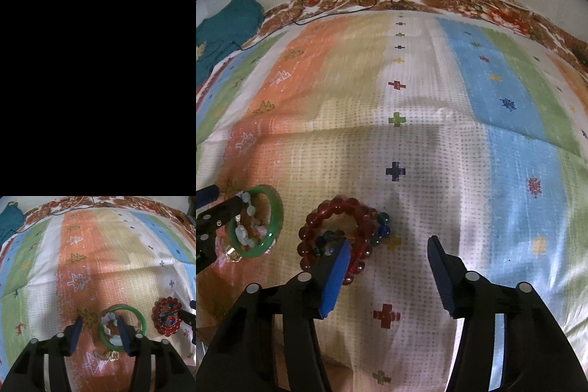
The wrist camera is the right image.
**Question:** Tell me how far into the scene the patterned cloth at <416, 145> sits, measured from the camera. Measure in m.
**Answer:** 0.154

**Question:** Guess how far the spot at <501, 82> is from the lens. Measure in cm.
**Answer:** 19.1

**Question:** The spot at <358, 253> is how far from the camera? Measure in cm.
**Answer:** 11.9

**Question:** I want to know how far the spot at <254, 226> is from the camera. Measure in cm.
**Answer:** 14.1

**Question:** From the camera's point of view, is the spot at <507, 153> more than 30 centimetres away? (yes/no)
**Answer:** no

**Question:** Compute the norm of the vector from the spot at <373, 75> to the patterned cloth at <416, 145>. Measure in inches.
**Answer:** 4.6

